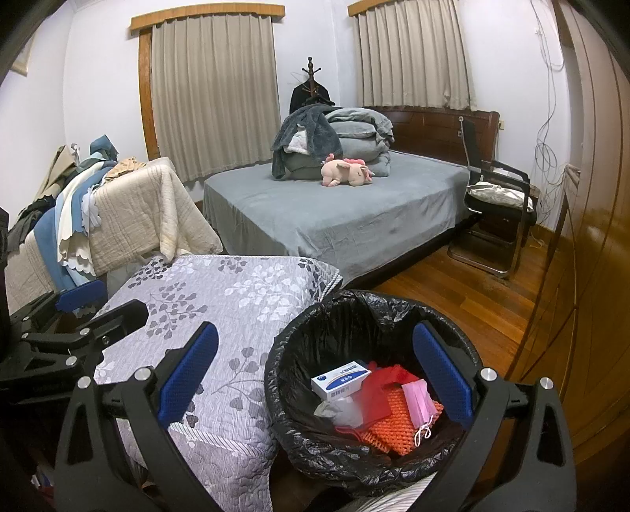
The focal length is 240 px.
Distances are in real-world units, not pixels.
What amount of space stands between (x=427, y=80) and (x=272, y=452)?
2807 millimetres

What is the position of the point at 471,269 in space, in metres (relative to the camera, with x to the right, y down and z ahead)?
(0.985, 0.073, 1.299)

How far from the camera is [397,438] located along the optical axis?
0.910 ft

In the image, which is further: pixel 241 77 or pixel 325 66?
pixel 325 66

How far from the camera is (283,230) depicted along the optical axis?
899mm

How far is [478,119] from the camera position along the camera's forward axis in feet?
5.109

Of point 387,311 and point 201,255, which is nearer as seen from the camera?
point 387,311

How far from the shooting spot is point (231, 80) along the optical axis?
79.70 inches

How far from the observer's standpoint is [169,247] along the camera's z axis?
2.084 ft

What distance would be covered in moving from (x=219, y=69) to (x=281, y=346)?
2.864 meters

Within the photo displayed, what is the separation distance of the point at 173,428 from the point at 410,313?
17.69 inches

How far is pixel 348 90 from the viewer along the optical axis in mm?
2681

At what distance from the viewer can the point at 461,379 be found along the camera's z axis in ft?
0.236

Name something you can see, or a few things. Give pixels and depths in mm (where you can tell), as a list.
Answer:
- bed (335, 220): 958 mm
- grey floral quilt (221, 299): 512 mm
- pink mask (419, 398): 302 mm
- black chair (496, 205): 1073 mm
- pink plush (347, 171): 1311 mm
- wooden wardrobe (582, 275)

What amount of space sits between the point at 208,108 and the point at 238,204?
1.689 meters

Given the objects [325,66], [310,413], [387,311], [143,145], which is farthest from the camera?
[325,66]

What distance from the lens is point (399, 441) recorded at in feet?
0.890

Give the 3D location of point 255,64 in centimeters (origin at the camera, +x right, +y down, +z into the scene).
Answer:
(-70.2, -226.0, 206.4)
